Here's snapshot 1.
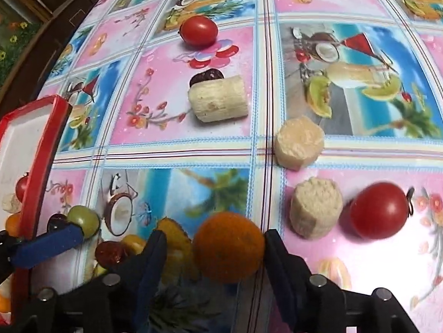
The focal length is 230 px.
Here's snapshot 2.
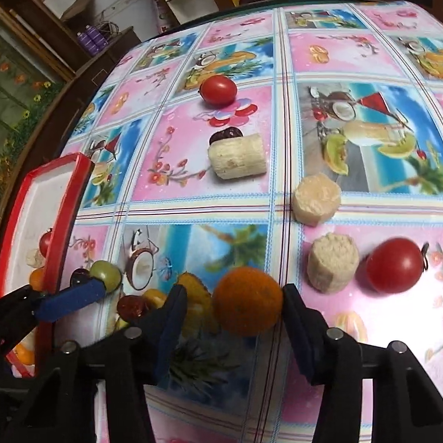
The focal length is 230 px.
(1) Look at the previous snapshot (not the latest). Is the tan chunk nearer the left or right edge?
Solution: Right.
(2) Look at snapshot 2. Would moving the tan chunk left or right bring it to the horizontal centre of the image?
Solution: Left.
